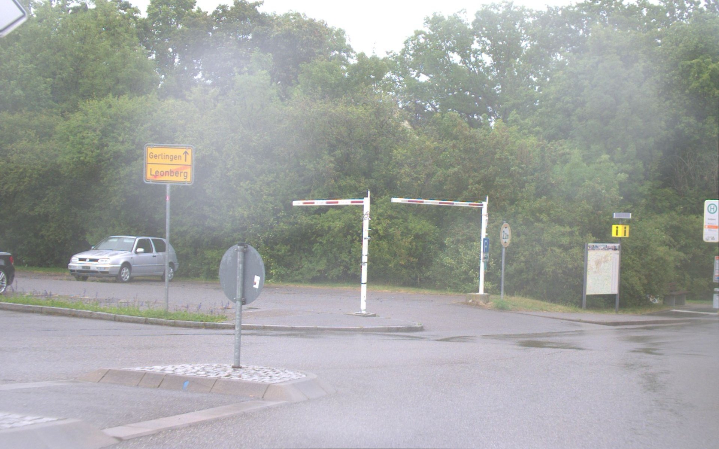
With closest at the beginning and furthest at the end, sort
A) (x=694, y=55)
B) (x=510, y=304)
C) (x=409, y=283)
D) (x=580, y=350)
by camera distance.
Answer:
(x=580, y=350)
(x=510, y=304)
(x=409, y=283)
(x=694, y=55)

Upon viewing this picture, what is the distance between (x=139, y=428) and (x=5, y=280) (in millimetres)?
16765

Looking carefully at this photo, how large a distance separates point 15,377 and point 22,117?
35.6 m

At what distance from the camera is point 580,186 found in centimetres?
4569

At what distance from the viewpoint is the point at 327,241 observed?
41.3 m

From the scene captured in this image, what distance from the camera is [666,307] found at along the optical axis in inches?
1625

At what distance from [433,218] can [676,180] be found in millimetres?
29906

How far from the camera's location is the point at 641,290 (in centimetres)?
4089

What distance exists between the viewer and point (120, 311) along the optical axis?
2191 cm

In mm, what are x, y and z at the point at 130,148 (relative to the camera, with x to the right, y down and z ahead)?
(-7435, -2334, 42108)

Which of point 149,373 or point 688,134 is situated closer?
point 149,373

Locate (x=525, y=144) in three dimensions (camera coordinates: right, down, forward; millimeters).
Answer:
(5653, -2499, 43025)

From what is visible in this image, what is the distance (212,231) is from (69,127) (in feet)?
28.0

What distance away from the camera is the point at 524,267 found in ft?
126

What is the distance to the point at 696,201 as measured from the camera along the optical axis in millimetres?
59103

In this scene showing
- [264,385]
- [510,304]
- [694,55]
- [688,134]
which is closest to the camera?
[264,385]

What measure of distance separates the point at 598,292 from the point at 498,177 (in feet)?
16.9

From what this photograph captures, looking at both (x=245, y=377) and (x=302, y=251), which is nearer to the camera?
(x=245, y=377)

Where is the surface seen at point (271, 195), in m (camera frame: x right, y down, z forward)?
(-2.77, -0.79, 41.46)

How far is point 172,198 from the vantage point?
43046 mm

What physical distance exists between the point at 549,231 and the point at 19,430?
34.3 metres

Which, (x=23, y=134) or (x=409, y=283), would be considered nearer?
(x=409, y=283)

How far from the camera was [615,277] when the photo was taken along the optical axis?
38275mm
